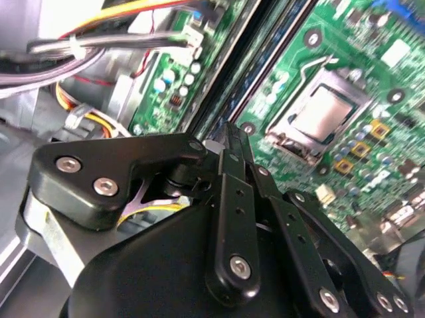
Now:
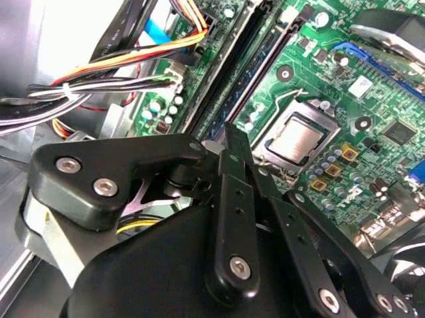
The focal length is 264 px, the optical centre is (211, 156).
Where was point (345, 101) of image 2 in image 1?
[378, 70]
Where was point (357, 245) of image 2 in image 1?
[383, 233]
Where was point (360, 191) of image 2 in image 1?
[388, 173]
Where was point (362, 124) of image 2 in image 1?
[394, 98]
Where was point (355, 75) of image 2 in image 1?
[391, 40]
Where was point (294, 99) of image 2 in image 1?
[322, 67]
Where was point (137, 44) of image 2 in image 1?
out of view
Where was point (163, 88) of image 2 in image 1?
[180, 48]
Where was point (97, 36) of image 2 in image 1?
out of view
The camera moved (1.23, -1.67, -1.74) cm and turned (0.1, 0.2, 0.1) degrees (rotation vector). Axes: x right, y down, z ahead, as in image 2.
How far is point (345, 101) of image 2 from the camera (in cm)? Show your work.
Match in image 1: (378, 70)
Lens distortion: small
Without the rotation = (378, 70) rotated by (-0.1, -0.2, -0.1) degrees = (376, 70)
Disparity in x = 376 - 345 = 31 px
Pixels from centre = 376 - 211 = 165 px
Depth = (focal length × move right - pixels from centre × move ahead) / disparity = (264 × 1.23 - 165 × (-1.74)) / 31 = (324.72 - (-287.1)) / 31 = 611.82 / 31 = 19.7 cm
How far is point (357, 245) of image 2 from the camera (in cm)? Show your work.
Match in image 1: (383, 233)
Lens distortion: small
Without the rotation = (383, 233) rotated by (-0.1, -0.2, -0.1) degrees = (382, 233)
Disparity in x = 382 - 357 = 25 px
Pixels from centre = 382 - 211 = 171 px
Depth = (focal length × move right - pixels from centre × move ahead) / disparity = (264 × 1.23 - 171 × (-1.74)) / 25 = (324.72 - (-297.54)) / 25 = 622.26 / 25 = 24.9 cm
